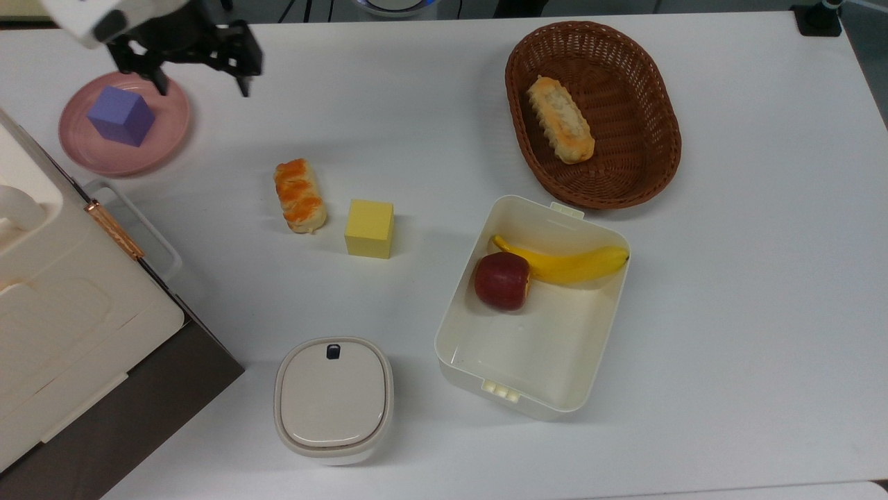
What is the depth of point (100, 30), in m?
0.52
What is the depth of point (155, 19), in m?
0.56
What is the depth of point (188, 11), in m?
0.57
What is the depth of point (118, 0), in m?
0.51
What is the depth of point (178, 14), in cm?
56.3
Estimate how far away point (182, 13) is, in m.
0.57
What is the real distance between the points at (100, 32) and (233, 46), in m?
0.14
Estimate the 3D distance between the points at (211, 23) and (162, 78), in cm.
12.5
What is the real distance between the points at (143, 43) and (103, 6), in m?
0.08
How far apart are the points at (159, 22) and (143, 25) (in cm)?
1.5
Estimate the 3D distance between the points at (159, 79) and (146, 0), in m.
0.18
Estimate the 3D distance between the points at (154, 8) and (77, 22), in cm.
6.2
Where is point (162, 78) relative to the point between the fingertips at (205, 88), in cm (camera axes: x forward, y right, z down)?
-1.4, -4.3, -0.7
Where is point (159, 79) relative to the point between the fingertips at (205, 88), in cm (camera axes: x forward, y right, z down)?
-2.6, -4.1, -0.3
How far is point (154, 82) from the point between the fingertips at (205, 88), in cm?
5.4
